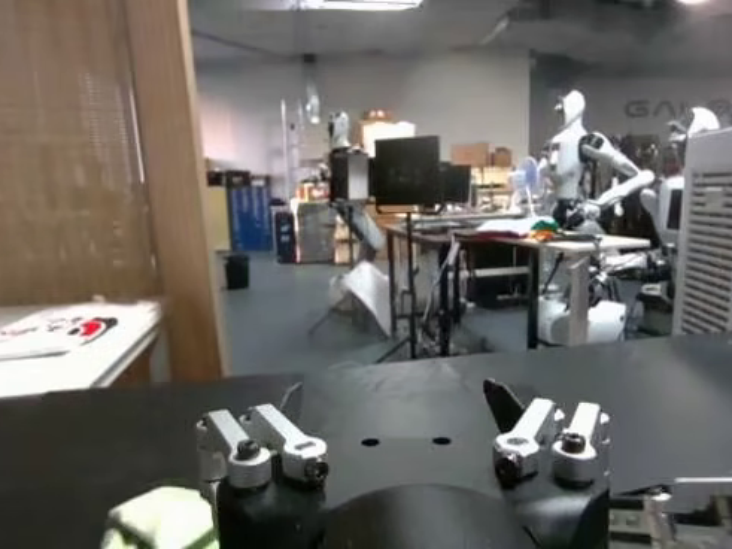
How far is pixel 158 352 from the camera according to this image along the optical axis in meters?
1.157

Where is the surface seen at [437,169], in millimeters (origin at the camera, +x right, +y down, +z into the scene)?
(333, -488, 2272)

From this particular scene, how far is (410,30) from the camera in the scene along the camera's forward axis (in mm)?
6479

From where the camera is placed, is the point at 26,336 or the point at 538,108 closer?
the point at 26,336

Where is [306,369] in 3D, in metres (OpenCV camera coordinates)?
(-0.345, 0.547, 2.848)

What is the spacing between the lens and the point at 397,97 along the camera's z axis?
6.757m

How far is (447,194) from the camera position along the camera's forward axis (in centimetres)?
410.6

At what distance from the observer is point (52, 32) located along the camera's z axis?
1213 mm

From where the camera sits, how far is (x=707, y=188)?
1361 millimetres

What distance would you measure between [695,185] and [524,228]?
2.065ft

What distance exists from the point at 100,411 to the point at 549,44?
24.205ft

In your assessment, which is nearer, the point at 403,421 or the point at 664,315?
the point at 403,421

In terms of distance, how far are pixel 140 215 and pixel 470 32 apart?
20.803 ft

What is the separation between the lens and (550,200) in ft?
9.860

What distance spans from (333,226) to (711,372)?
5.686 m

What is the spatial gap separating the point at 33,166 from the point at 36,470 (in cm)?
107.4

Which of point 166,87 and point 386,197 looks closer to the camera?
point 166,87

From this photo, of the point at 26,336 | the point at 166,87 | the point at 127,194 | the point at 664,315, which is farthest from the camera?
the point at 664,315

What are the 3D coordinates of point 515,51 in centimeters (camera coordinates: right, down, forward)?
(203.8, -304.1, 662.4)

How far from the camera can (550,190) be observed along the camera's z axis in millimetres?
3001

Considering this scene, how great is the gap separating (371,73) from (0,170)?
6.064 meters

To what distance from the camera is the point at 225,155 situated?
685.3 centimetres

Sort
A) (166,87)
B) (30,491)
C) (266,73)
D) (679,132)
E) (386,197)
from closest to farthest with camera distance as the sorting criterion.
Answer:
(30,491) → (166,87) → (679,132) → (386,197) → (266,73)
